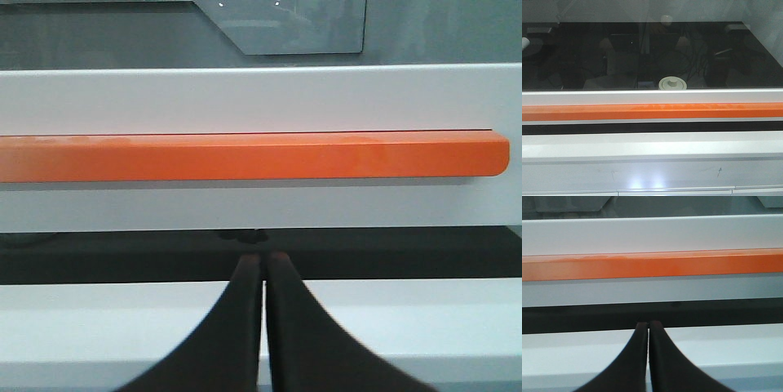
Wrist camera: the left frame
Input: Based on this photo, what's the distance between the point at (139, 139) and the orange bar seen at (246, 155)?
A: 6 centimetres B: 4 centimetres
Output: A: 6 centimetres
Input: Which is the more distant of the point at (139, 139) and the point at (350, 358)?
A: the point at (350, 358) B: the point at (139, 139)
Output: B: the point at (139, 139)
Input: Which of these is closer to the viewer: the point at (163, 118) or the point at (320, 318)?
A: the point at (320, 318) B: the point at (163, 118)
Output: A: the point at (320, 318)
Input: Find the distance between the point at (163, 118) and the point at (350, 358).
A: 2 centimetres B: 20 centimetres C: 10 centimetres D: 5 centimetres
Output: B: 20 centimetres
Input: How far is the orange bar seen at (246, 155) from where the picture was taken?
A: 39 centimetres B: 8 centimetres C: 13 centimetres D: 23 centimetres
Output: D: 23 centimetres
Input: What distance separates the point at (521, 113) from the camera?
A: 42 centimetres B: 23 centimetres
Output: B: 23 centimetres
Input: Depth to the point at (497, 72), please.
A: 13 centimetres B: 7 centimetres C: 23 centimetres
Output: C: 23 centimetres
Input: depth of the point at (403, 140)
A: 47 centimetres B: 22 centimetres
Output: B: 22 centimetres
